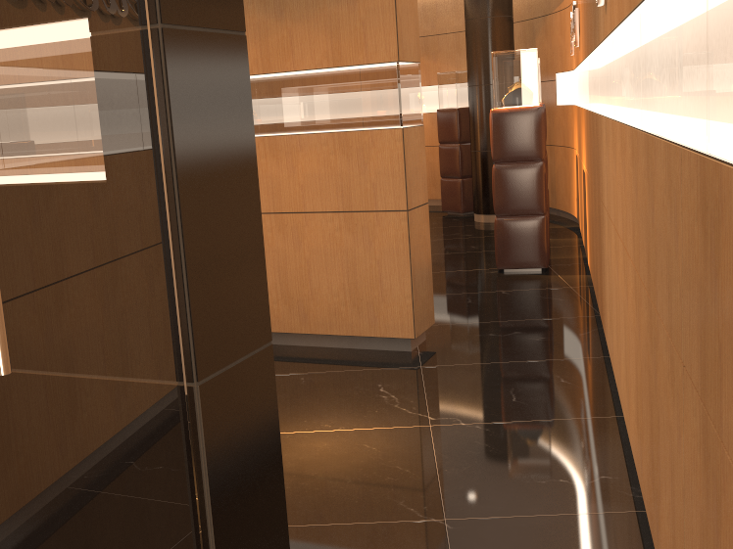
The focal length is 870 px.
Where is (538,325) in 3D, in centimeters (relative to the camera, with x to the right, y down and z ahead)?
(120, 36, 614)

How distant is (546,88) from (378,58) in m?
6.57

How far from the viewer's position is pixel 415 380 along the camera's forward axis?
5.10 metres

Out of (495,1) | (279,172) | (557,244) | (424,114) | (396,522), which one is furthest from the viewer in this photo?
(424,114)

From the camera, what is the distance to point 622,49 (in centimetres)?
351

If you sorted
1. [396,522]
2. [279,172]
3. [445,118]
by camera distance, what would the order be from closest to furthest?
1. [396,522]
2. [279,172]
3. [445,118]

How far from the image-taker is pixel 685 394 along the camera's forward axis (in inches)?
81.6

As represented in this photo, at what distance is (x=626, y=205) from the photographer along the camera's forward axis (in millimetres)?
3516

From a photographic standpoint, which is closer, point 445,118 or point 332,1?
point 332,1

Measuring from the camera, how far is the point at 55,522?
62.7 inches

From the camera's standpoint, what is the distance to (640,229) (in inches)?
118

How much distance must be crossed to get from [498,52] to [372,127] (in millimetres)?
2737

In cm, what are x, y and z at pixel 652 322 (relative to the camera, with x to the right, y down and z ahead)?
(88, 15, 273)

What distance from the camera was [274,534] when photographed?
8.40ft

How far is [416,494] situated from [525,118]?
484cm

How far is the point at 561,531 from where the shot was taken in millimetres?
3246

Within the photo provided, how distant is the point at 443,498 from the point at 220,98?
202 centimetres

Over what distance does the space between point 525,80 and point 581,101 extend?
2.45 feet

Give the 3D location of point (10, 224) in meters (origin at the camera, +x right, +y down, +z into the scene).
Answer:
(-0.61, -0.09, 1.47)

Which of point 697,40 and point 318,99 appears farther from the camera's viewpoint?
point 318,99

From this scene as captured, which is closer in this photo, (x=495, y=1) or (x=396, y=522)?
(x=396, y=522)

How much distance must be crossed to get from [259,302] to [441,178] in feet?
33.6

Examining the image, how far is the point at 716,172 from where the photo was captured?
5.19ft
